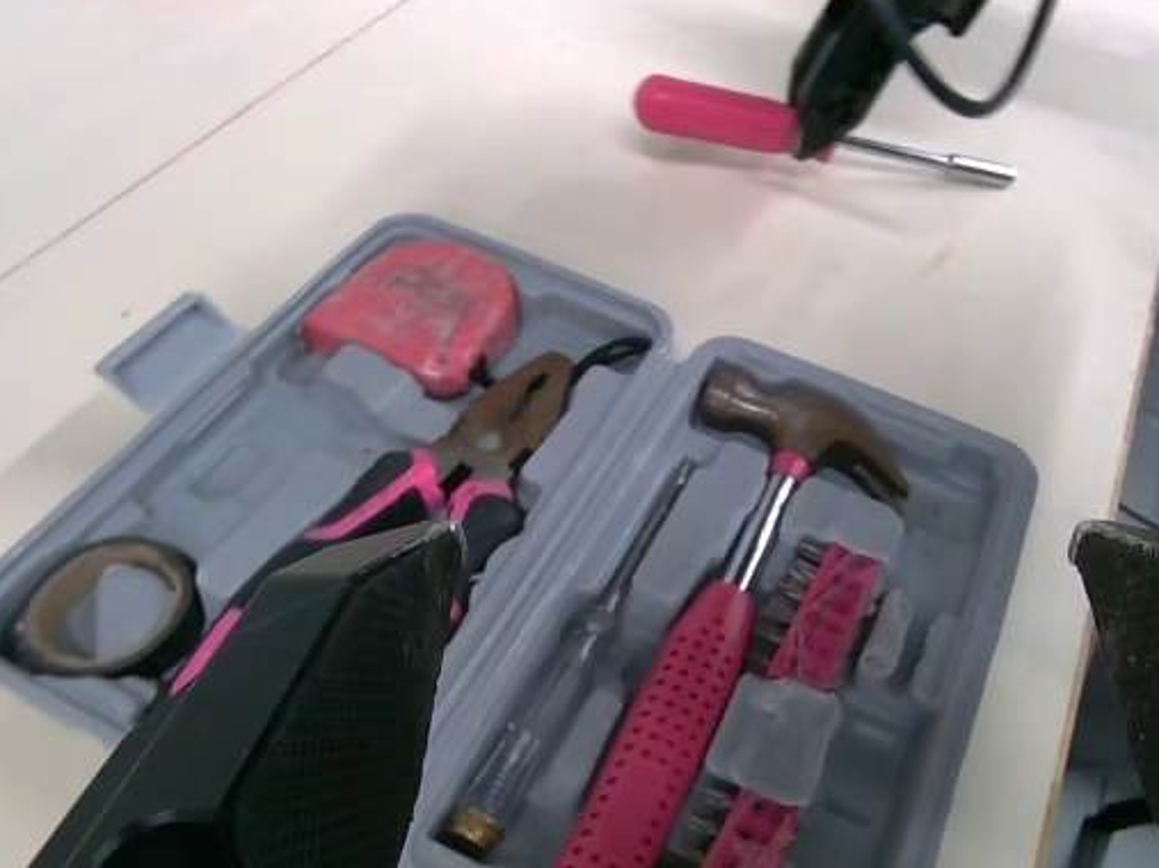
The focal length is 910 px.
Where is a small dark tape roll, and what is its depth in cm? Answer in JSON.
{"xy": [40, 645], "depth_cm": 23.0}
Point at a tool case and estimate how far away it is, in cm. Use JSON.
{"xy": [264, 428], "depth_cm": 28.1}
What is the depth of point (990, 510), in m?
0.289
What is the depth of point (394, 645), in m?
0.081
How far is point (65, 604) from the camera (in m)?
0.238
